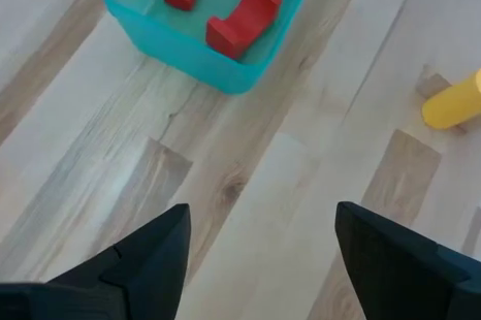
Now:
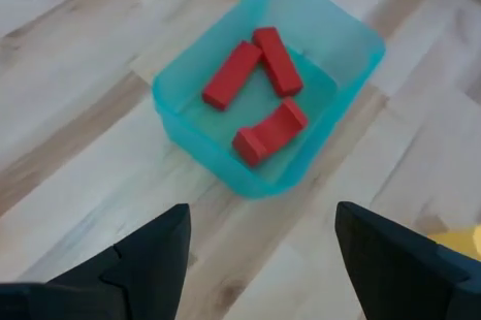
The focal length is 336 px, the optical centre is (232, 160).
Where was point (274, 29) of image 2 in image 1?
out of view
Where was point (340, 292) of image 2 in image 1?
[345, 170]
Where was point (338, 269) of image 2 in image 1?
[339, 148]
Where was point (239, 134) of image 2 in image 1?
[210, 26]
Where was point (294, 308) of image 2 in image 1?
[300, 192]
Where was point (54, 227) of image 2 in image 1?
[44, 161]
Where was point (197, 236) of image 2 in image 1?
[189, 142]
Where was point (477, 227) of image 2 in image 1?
[480, 69]
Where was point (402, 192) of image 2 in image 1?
[398, 58]
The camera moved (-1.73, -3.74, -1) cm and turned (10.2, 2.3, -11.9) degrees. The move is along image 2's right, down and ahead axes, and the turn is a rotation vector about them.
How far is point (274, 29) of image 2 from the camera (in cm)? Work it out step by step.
Same point in image 1: out of view, so can't triangulate
Depth: about 34.1 cm
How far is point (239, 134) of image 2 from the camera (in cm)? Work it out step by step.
Same point in image 1: (210, 26)
Lens distortion: small
With the camera's turn undone = (210, 26) rotated by (-10.2, -2.3, 11.9) degrees = (219, 88)
Shift in y = 88 - 134 = -46 px
Pixels from centre = 88 - 160 = -72 px
Depth = (focal length * move down - pixels from centre * move ahead) / shift = (336 * (-3.74) - (-72) * (-1)) / (-46) = (-1256.64 - 72) / (-46) = -1328.64 / (-46) = 28.9 cm
